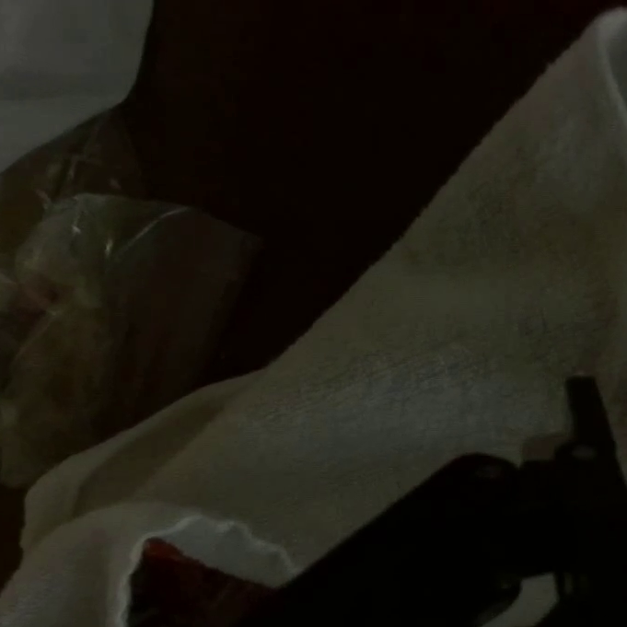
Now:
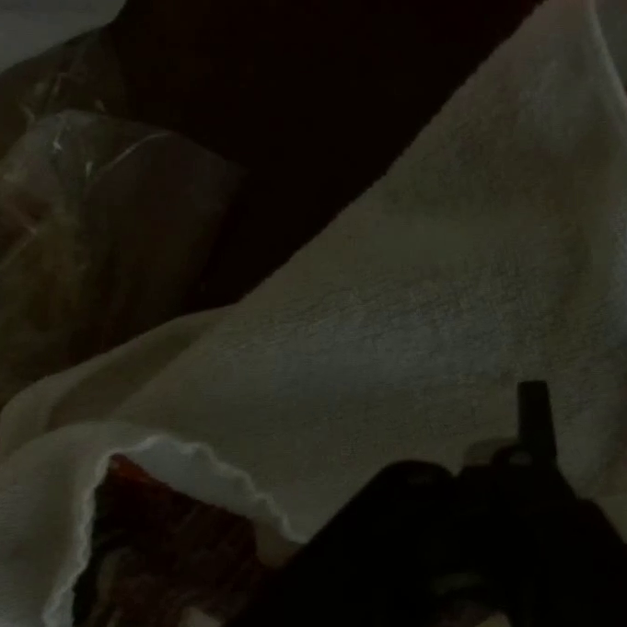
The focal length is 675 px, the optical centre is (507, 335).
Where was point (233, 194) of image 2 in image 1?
[250, 263]
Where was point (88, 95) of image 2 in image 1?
[103, 175]
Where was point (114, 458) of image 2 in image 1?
[149, 541]
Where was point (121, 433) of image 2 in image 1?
[155, 514]
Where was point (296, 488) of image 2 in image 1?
hidden
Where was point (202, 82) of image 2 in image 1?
[214, 155]
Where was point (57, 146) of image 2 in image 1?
[76, 230]
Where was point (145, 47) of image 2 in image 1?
[157, 124]
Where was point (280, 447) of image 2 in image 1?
[313, 518]
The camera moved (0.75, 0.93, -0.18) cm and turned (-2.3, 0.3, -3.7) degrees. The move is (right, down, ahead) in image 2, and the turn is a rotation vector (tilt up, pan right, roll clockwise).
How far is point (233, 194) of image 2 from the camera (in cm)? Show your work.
Match in image 1: (250, 263)
Lens distortion: small
Without the rotation = (250, 263) rotated by (2.3, -0.3, 3.7) degrees = (251, 219)
Parallax in y = 219 − 194 = 25 px
Pixels from centre = 219 − 335 = -116 px
Depth = (focal length × move down − pixels from centre × move ahead) ÷ parallax = (675 × 0.93 − (-116) × (-0.18)) ÷ 25 = (627.75 − 20.88) ÷ 25 = 606.87 ÷ 25 = 24.3 cm
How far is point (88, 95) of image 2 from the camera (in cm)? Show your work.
Match in image 1: (103, 175)
Lens distortion: small
Without the rotation = (103, 175) rotated by (2.3, -0.3, 3.7) degrees = (106, 119)
Parallax in y = 119 − 95 = 24 px
Pixels from centre = 119 − 335 = -216 px
Depth = (focal length × move down − pixels from centre × move ahead) ÷ parallax = (675 × 0.93 − (-216) × (-0.18)) ÷ 24 = (627.75 − 38.88) ÷ 24 = 588.87 ÷ 24 = 24.5 cm
